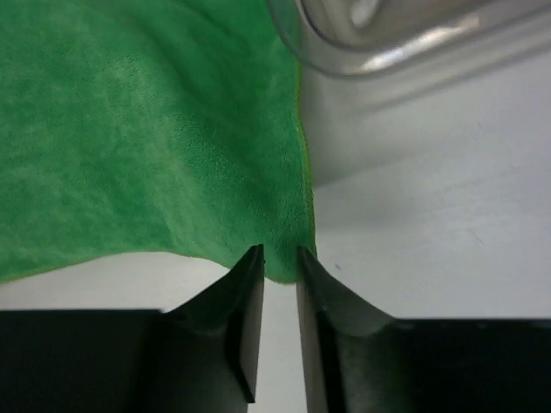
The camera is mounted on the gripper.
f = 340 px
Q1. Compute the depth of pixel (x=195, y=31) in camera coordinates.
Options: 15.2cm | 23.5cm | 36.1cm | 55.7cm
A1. 23.5cm

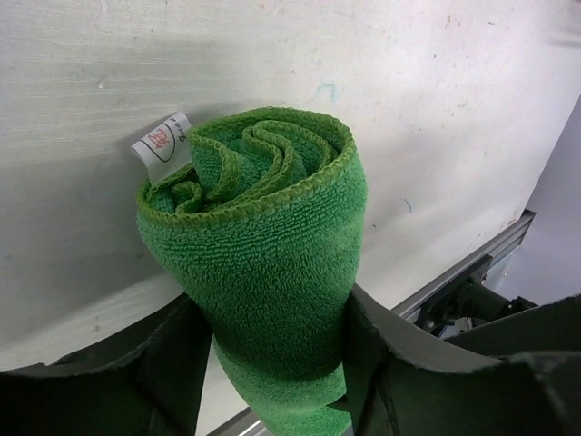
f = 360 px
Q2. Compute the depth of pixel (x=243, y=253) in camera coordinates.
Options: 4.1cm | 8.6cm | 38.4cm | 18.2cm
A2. 8.6cm

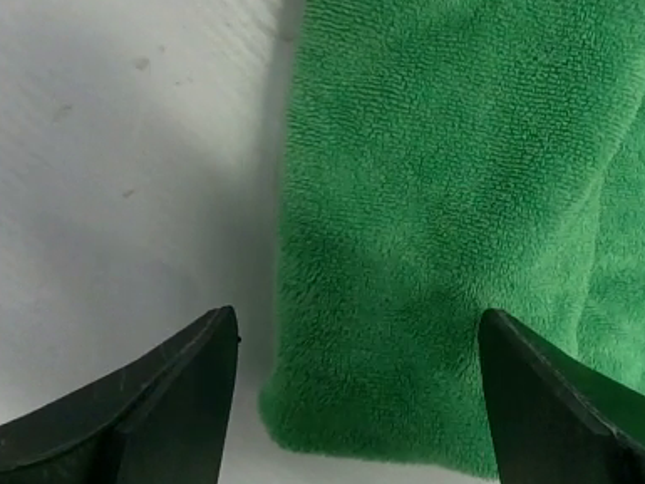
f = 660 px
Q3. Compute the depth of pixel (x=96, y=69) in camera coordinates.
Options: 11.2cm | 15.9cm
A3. 15.9cm

